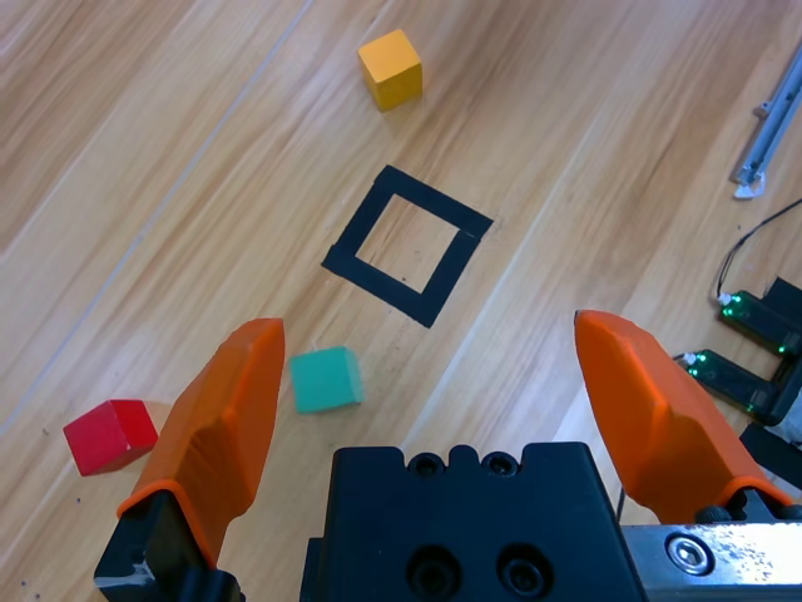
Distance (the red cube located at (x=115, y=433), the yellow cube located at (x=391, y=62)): 13.7 in
